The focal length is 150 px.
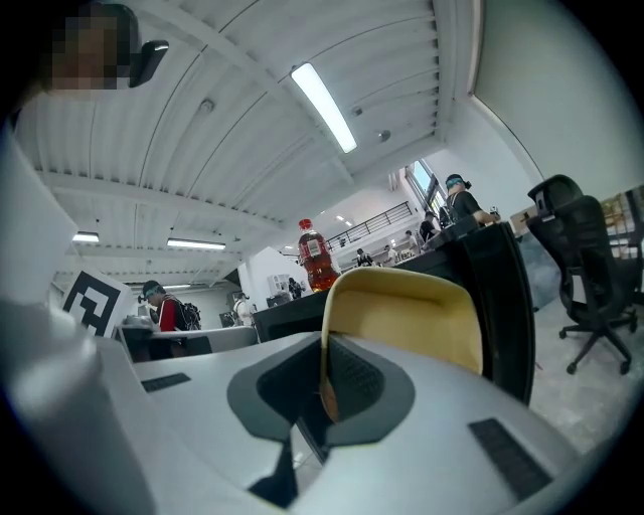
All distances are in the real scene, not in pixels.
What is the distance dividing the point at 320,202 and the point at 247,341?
3.174 metres

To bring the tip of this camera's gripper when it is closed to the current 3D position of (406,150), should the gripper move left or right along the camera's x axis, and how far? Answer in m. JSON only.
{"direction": "right", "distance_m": 1.484}

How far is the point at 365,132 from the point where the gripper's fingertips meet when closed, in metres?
2.616

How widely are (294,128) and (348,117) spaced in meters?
0.711

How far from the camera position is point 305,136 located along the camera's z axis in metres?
1.646

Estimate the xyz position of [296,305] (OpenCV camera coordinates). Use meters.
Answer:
(-0.047, 0.079, 0.241)

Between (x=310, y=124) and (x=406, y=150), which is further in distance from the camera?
(x=406, y=150)

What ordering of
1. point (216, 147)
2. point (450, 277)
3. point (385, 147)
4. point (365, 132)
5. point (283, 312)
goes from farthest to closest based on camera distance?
point (385, 147)
point (365, 132)
point (216, 147)
point (283, 312)
point (450, 277)

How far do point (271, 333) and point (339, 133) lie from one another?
1921 millimetres

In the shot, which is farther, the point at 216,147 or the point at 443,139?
the point at 443,139

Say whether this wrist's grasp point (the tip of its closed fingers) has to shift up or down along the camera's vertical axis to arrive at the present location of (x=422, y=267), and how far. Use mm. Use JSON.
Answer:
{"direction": "up", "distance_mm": 41}

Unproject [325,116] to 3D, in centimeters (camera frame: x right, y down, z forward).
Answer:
(0.4, -137.8, 117.4)

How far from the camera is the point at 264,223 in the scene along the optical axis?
303.8cm

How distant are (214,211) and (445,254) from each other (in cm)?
288.1

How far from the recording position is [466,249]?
0.431ft

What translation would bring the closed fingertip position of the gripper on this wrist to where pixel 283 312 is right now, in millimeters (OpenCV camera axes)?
(-66, 44, 147)

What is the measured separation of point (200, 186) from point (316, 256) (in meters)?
2.429

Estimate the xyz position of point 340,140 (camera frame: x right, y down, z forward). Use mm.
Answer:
(179, -1359, 1513)

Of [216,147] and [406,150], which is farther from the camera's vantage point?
[406,150]

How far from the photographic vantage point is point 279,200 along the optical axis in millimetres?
2741

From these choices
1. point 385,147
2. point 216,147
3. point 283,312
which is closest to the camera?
point 283,312

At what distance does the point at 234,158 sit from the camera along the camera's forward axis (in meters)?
1.562

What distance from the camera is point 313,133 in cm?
155.6

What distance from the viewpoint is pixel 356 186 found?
107.75 inches

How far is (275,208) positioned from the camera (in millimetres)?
2934

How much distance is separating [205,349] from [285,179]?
8.592 feet

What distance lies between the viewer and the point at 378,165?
2.500m
